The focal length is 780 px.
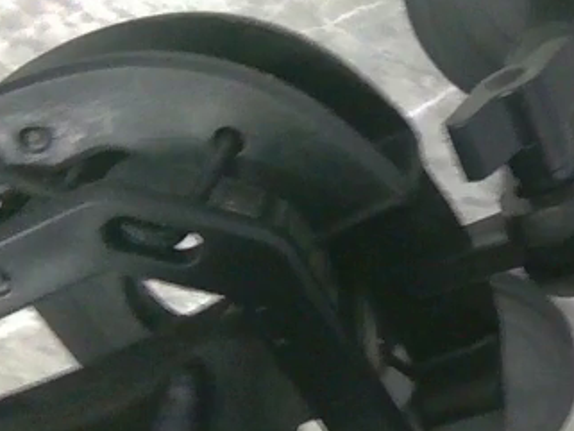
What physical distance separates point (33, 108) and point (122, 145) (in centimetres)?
1.4

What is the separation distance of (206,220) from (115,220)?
13 millimetres

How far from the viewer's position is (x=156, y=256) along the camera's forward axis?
122 millimetres

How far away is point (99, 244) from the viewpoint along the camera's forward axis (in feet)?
0.400

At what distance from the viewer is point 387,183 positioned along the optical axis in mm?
129

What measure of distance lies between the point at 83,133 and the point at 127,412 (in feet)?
0.193

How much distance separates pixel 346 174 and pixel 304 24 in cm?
18.2

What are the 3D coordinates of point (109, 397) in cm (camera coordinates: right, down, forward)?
(-1.7, 1.8, 8.5)

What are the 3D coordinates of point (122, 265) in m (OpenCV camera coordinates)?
(-0.023, 0.007, 0.123)

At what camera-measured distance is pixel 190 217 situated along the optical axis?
0.391 ft

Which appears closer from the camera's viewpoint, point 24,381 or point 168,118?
point 168,118

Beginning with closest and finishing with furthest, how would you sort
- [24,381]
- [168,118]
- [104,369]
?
[104,369]
[168,118]
[24,381]

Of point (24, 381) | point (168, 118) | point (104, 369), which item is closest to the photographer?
point (104, 369)

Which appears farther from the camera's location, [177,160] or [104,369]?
[177,160]

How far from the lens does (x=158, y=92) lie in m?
0.125

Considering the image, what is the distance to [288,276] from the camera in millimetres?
121

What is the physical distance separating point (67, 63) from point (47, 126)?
0.41 inches

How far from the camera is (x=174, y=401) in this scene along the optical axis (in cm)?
9.4

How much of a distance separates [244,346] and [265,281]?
0.036ft

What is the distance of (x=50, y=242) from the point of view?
12.4 centimetres

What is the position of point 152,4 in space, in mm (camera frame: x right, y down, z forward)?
(-48, -79, 305)

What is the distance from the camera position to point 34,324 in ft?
1.269

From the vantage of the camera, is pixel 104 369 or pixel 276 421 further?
pixel 276 421
